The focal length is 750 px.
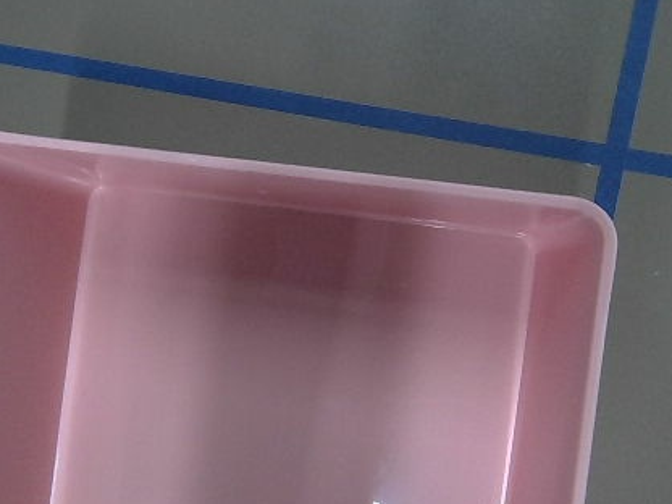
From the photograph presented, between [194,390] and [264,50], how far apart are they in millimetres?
173

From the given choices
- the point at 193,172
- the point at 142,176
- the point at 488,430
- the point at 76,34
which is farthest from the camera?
the point at 76,34

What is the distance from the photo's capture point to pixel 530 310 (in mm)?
351

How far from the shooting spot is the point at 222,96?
1.224 feet

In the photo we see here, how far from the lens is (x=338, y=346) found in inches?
14.32

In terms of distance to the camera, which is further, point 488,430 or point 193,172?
point 488,430

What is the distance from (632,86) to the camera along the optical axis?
35.0 cm

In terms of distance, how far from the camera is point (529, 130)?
355 millimetres

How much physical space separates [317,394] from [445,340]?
0.067 metres

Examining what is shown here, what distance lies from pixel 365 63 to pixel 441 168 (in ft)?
0.209

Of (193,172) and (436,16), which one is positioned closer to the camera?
(193,172)

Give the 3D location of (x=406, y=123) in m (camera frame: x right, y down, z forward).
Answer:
(0.034, -0.062, 0.362)

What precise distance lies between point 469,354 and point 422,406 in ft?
0.109

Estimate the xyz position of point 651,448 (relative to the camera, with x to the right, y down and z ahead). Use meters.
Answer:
(0.145, 0.090, 0.350)

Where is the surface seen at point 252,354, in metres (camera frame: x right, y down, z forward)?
(-0.041, 0.051, 0.369)

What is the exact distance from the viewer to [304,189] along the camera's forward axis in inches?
11.79

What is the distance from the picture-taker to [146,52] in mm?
378

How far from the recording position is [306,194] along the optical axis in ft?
1.044

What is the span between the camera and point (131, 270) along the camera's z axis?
0.376m

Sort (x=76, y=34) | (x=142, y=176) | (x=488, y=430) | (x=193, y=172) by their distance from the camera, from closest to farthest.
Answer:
1. (x=193, y=172)
2. (x=142, y=176)
3. (x=488, y=430)
4. (x=76, y=34)

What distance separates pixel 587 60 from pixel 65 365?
296 millimetres

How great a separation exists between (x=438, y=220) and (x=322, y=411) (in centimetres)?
10.8

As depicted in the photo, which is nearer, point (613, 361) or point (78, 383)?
point (613, 361)
